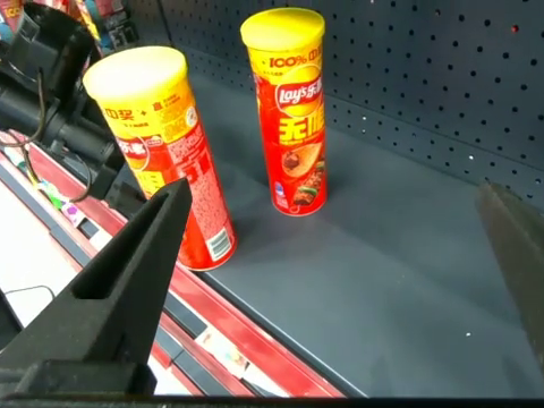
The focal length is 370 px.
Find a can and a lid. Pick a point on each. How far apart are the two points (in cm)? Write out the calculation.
Can: pixel (135, 81), depth ≈ 22.6 cm
Lid: pixel (280, 28), depth ≈ 29.4 cm
Gap in the image plane ≈ 10.6 cm
Depth gap = 29.4 − 22.6 = 6.8 cm
Straight-line distance = √(gap in the image plane² + depth gap²) = √(10.6² + 6.8²) = 12.6 cm
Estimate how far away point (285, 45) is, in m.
0.28
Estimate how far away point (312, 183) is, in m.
0.40
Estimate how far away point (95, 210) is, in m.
0.49
